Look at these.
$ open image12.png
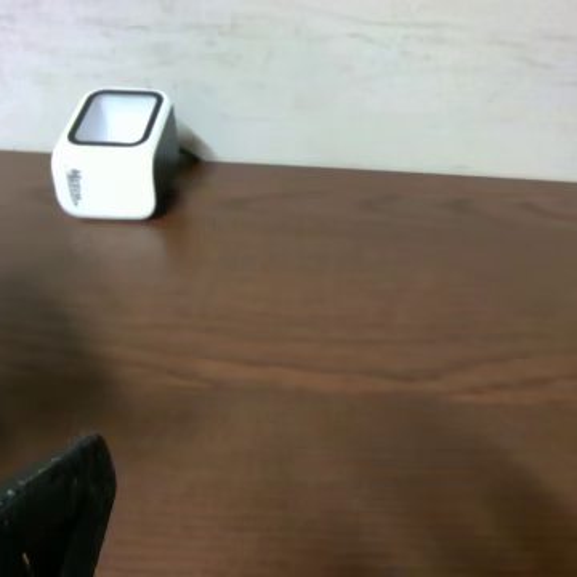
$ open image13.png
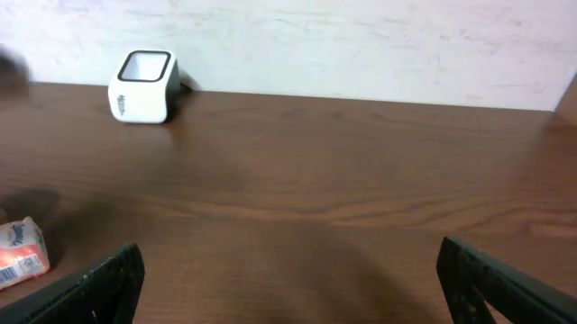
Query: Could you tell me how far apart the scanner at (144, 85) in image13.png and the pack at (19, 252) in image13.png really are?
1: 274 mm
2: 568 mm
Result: 1: 274 mm
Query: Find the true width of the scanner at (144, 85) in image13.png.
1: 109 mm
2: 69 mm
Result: 1: 109 mm
